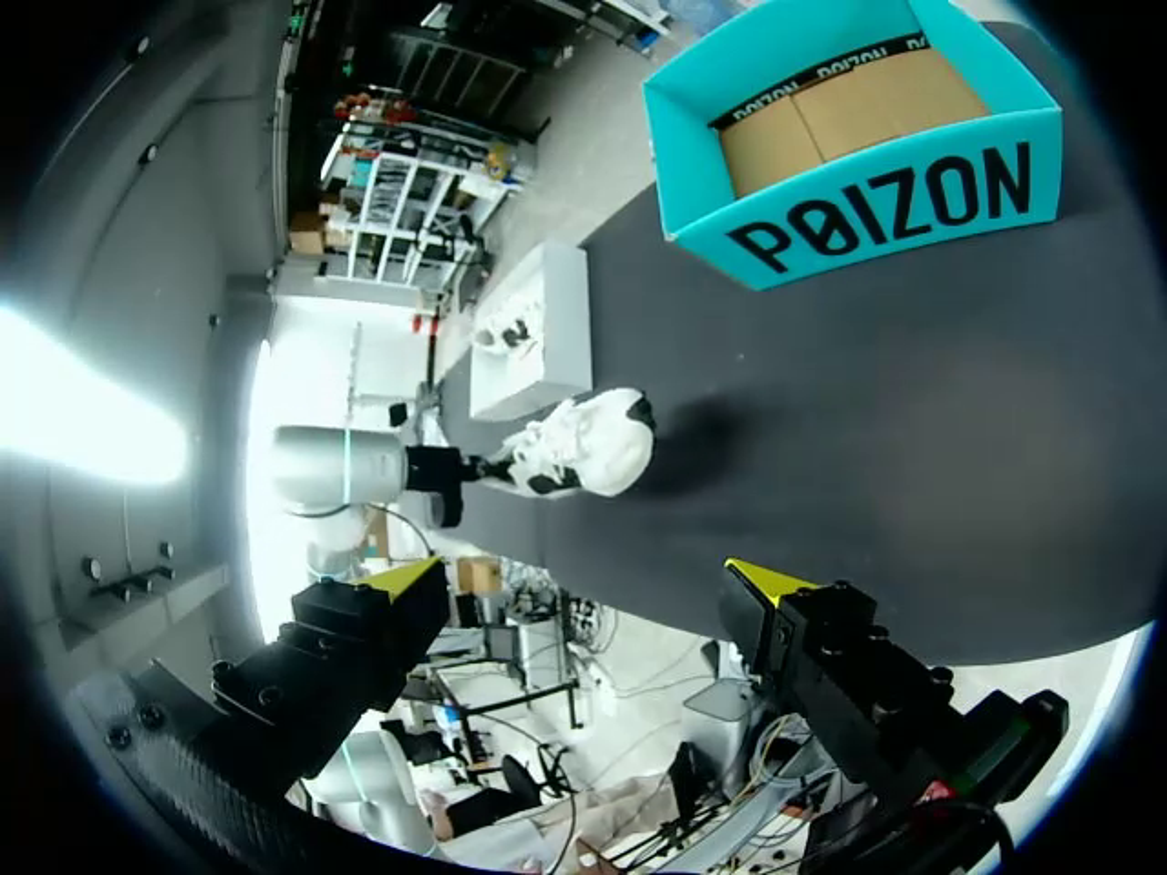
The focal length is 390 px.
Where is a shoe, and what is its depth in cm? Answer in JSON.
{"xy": [593, 445], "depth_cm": 40.1}
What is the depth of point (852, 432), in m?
0.316
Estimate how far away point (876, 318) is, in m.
0.291
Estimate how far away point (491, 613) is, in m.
2.341
